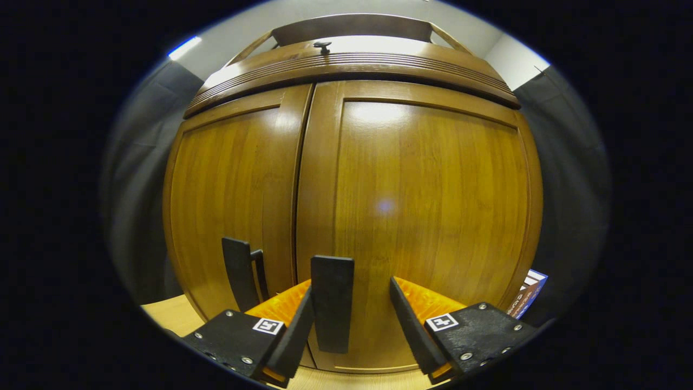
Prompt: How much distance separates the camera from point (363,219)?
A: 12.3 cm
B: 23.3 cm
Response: A

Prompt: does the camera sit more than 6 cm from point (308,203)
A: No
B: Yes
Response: B

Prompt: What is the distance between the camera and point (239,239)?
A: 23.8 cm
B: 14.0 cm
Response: B

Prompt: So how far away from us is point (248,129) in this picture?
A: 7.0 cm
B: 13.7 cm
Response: B

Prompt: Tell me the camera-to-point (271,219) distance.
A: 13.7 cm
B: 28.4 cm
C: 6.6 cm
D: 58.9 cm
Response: A

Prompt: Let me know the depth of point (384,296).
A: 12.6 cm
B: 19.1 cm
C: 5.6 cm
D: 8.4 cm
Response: A

